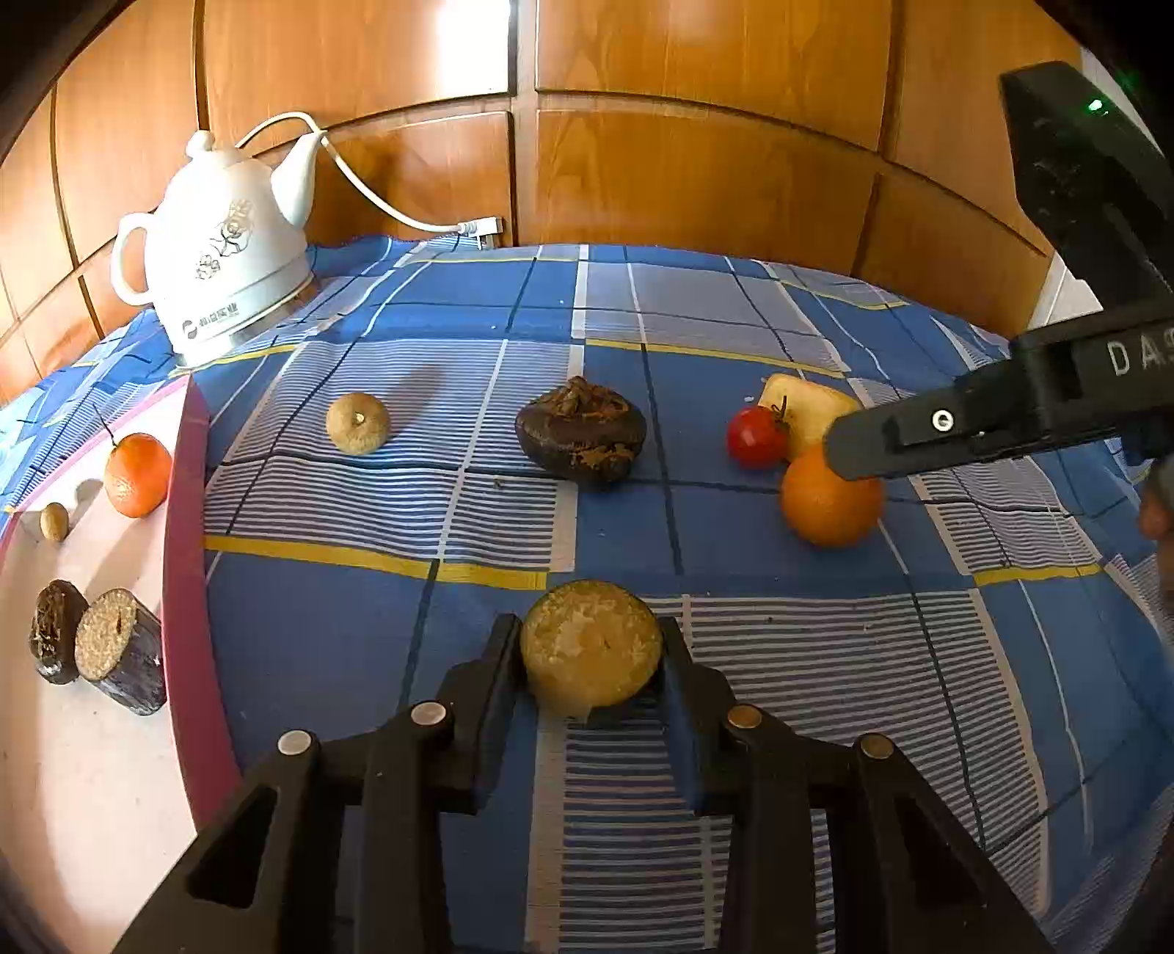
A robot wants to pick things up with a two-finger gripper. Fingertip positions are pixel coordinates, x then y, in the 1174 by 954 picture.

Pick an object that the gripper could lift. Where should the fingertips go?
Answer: [[525, 393], [676, 512]]

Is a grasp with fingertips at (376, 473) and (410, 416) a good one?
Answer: No

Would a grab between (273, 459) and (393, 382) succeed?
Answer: No

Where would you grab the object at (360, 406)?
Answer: [[295, 485], [425, 400]]

